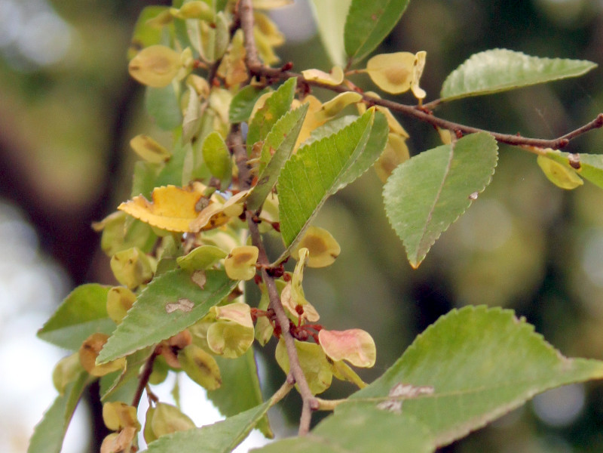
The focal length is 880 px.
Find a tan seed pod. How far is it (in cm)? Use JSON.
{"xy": [155, 66], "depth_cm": 21.1}
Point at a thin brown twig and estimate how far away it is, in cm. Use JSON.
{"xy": [274, 293], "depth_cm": 15.7}
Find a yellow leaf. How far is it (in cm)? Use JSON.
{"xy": [166, 208], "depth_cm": 16.9}
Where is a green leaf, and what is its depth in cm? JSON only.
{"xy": [508, 73], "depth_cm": 18.4}
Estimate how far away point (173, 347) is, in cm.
17.3
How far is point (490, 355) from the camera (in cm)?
13.5
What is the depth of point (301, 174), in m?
0.155
